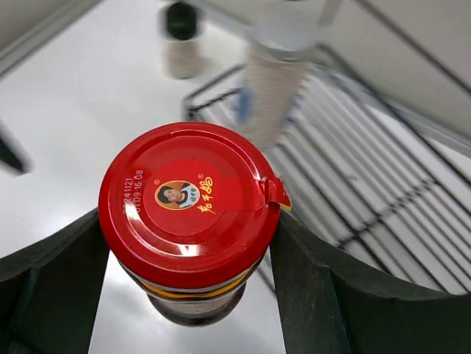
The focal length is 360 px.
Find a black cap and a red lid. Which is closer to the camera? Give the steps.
Black cap: at (181, 13), depth ≈ 53.1 cm
Red lid: at (190, 193), depth ≈ 12.9 cm
Comparison: 12.9 < 53.1
Closer to the camera: red lid
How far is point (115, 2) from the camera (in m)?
0.716
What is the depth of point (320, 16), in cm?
60.0
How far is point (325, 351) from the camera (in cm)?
7.6
